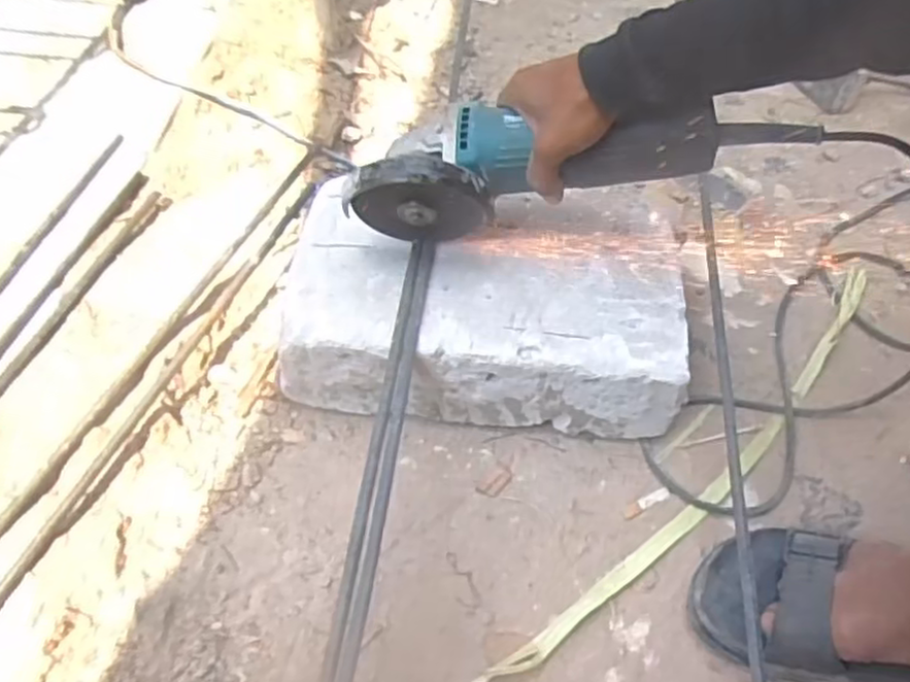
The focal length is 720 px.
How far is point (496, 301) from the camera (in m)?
0.574
